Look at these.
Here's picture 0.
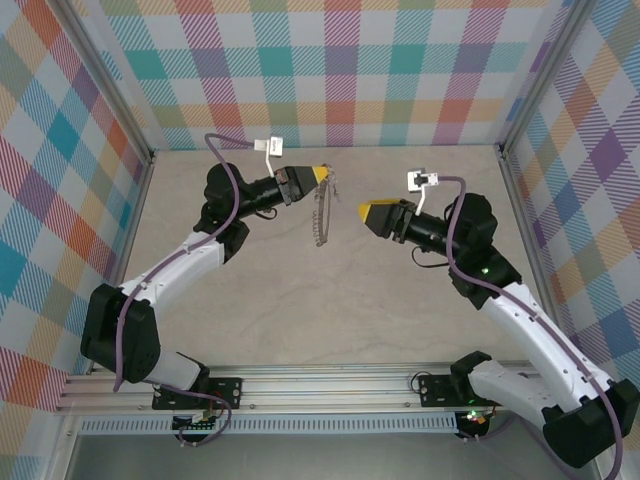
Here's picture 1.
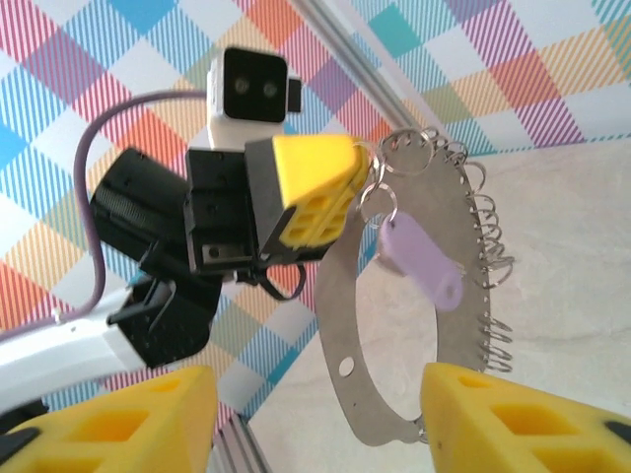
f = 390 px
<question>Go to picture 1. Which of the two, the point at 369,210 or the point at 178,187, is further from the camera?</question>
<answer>point at 178,187</answer>
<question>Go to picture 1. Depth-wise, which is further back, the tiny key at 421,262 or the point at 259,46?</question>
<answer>point at 259,46</answer>
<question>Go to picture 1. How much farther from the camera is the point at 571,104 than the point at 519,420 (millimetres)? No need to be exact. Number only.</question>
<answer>522</answer>
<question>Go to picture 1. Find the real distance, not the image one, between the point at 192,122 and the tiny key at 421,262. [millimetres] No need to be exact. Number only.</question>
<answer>661</answer>
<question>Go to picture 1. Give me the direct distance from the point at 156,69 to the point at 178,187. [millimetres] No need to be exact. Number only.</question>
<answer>543</answer>
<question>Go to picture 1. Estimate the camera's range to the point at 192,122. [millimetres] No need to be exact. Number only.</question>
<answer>720</answer>
